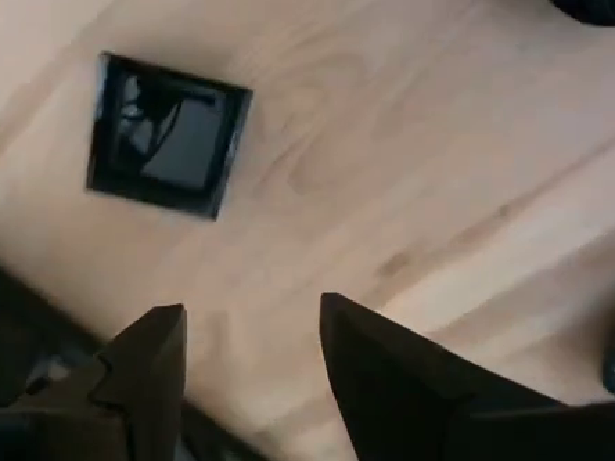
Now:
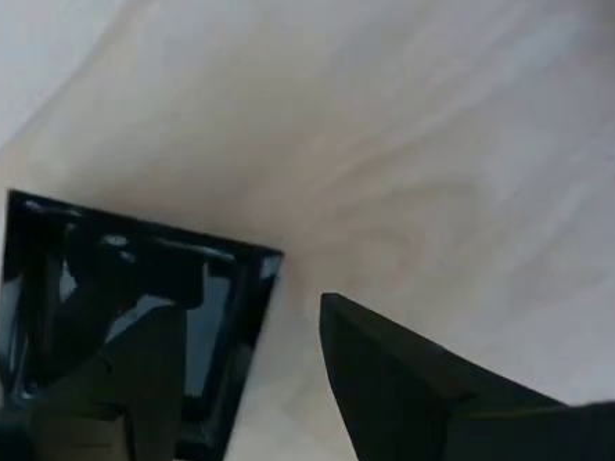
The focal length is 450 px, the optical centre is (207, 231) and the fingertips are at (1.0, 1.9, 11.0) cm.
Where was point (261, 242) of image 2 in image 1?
[241, 86]
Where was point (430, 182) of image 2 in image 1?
[336, 54]
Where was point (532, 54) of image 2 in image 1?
out of view
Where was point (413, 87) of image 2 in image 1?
out of view
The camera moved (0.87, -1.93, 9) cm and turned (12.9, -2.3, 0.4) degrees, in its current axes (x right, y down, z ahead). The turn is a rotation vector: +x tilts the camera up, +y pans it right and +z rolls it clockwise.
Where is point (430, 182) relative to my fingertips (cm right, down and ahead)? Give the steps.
Same point in image 1: (336, 54)
Lens distortion: small
Corrected for the turn = (336, 54) rotated by (-12.9, 2.3, -0.4) degrees = (347, 161)
Parallax in x = 347 - 430 = -83 px
Pixels from centre = 347 - 207 = 140 px
Depth = (focal length * move right - pixels from centre * move ahead) / parallax = (450 * 0.87 - 140 * 9) / (-83) = (391.5 - 1260) / (-83) = -868.5 / (-83) = 10.5 cm
Right of the camera = (x - centre x) * depth / focal length = (430 - 207) * 10.5 / 450 = 5.2 cm
Down from the camera = (y - centre y) * depth / focal length = (182 - 231) * 10.5 / 450 = -1.1 cm
Offset = (right, down, depth) - fingertips = (5.2, -1.1, 10.5) - (1.0, 1.9, 11.0) = (4.2, -3.0, -0.5) cm
Between the fingers? no
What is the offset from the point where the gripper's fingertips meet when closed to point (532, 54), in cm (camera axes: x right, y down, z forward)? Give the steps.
Same point in image 1: out of view, so can't triangulate
Depth ~ 9.7 cm
Right of the camera ~ 7.1 cm
Down from the camera ~ -3.9 cm
Offset = (right, down, depth) - fingertips = (7.1, -3.9, 9.7) - (1.0, 1.9, 11.0) = (6.1, -5.8, -1.3) cm
Between the fingers? no
